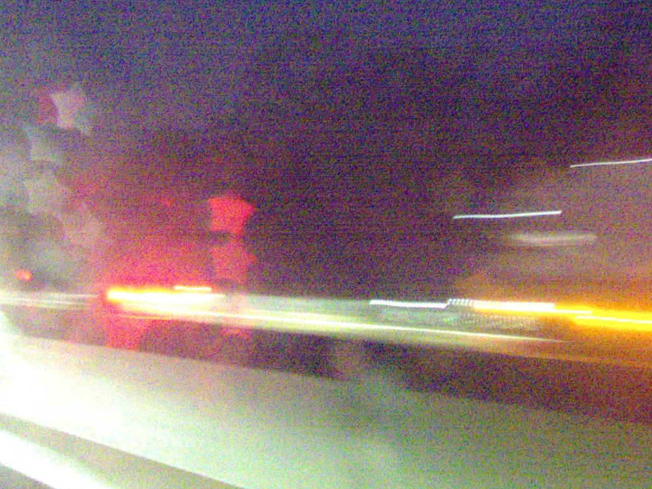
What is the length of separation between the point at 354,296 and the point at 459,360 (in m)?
25.7

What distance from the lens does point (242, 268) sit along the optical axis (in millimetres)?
47062

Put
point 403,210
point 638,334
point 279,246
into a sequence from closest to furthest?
point 638,334 < point 403,210 < point 279,246

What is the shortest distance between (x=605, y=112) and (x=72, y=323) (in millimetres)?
32053

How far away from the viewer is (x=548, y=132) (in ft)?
206

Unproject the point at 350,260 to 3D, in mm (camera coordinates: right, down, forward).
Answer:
(1678, 1197, 47820)

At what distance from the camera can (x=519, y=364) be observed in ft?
38.6

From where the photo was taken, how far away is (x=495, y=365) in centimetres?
1151

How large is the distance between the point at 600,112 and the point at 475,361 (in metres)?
26.2

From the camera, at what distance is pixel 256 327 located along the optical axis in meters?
6.37

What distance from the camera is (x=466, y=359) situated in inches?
476

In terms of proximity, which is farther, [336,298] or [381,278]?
[381,278]

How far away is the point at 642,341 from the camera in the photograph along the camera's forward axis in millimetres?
13567

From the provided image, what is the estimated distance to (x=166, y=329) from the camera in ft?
56.9

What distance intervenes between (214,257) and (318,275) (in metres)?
12.0

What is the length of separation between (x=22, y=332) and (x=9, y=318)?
57 cm

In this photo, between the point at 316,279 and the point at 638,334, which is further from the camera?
the point at 316,279

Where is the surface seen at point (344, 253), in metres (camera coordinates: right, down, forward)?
(1.23, 0.66, 49.24)

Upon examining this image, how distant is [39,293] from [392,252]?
1200 inches

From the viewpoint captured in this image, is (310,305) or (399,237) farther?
(399,237)

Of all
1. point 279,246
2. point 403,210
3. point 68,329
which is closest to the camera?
point 68,329

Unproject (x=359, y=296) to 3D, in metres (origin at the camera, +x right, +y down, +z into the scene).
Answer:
(1.84, 2.98, 37.77)

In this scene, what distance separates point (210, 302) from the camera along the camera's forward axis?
16.3 m
